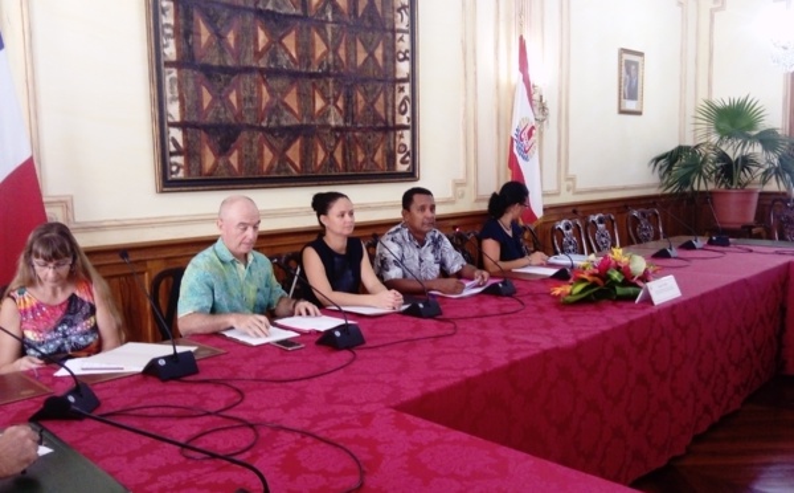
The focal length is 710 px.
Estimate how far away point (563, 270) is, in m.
2.83
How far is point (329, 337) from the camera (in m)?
1.77
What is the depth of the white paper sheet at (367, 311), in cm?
222.3
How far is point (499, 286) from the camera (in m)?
2.48
